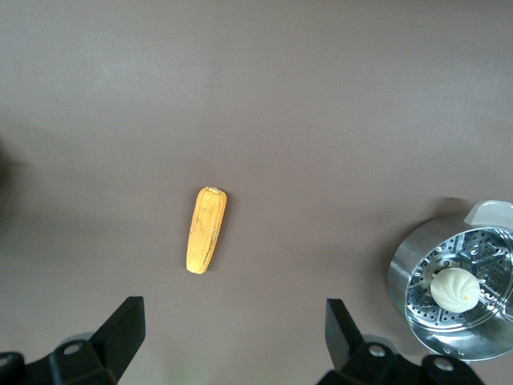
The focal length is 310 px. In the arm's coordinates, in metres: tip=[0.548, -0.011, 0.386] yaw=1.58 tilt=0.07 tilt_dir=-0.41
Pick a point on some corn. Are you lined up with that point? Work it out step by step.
Corn: pixel (211, 200)
Going straight down, the gripper lands at: (256, 187)
Error right in the image ≈ -0.074 m
Error up in the image ≈ -0.015 m
Image right, in the arm's axes = (cos(yaw), sin(yaw)) = (cos(1.58), sin(1.58)) = (-0.009, 1.000)
Image up, in the arm's axes = (-sin(yaw), cos(yaw)) = (-1.000, -0.009)
Move = error right × image right + error up × image up = -0.074 × (-0.009, 1.000) + (-0.015) × (-1.000, -0.009) = (0.016, -0.074) m
New position = tip + move = (0.548, -0.011) + (0.016, -0.074) = (0.564, -0.085) m
Length of the move = √(0.016² + (-0.074)²) = 0.076 m
Lined up (within 0.02 m)? 0.076 ≥ 0.02, so no
